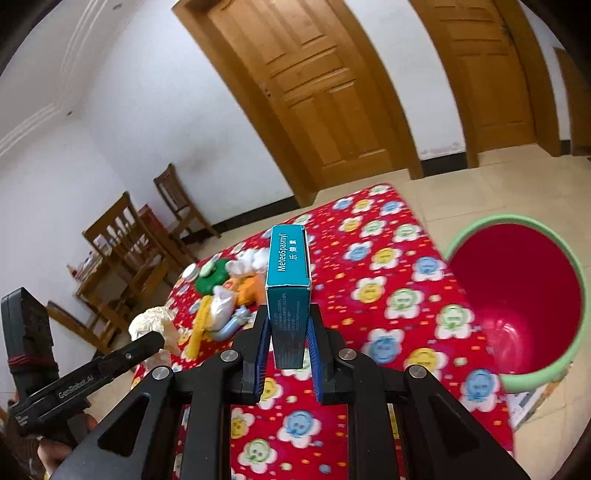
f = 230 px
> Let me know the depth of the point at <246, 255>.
0.36 m
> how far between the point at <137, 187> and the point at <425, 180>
2.93 m
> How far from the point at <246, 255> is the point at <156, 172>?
2.26 m
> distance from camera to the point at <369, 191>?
0.41 m
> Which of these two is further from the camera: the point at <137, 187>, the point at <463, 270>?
the point at <137, 187>
